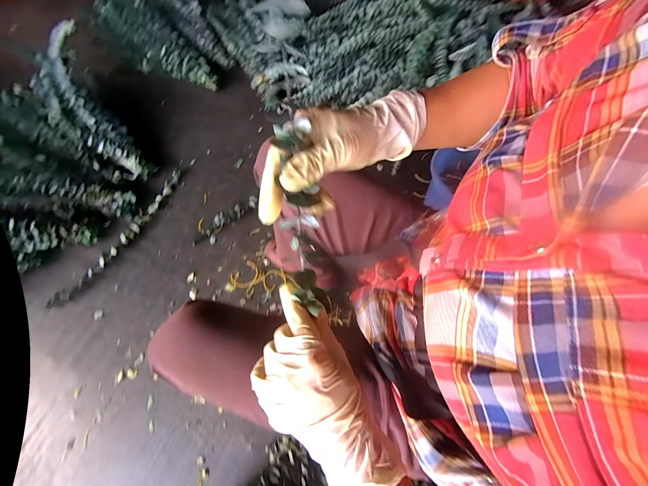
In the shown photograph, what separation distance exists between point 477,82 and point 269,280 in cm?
65.5

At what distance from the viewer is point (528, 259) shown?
6.20 inches

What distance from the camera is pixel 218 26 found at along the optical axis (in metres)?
1.06

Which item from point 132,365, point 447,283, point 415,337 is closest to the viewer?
point 447,283

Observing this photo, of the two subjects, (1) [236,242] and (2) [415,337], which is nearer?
(2) [415,337]

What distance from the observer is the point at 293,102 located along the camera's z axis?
1.00 m

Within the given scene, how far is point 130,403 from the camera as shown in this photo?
26.90 inches

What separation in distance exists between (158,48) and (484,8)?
1130 mm

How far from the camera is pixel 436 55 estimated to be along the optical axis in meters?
0.86

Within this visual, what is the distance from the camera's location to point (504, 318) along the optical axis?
0.15 metres

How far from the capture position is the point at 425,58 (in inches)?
34.72

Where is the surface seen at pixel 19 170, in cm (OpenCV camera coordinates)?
(-87.3, -20.7, 80.2)

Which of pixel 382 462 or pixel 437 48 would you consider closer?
pixel 382 462

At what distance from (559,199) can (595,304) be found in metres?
0.06

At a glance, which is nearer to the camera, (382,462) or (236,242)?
(382,462)

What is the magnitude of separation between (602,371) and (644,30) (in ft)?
0.60

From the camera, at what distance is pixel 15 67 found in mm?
1233

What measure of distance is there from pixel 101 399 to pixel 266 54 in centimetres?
117.3

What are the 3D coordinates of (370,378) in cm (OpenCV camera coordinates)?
(5.7, 16.5, 34.2)

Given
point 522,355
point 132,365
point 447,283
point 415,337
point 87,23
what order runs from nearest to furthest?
point 522,355, point 447,283, point 415,337, point 132,365, point 87,23

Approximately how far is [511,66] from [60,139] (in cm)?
115.8

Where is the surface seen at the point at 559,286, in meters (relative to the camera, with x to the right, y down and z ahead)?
(0.118, 0.022, 0.141)

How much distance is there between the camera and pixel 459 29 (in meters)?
0.90
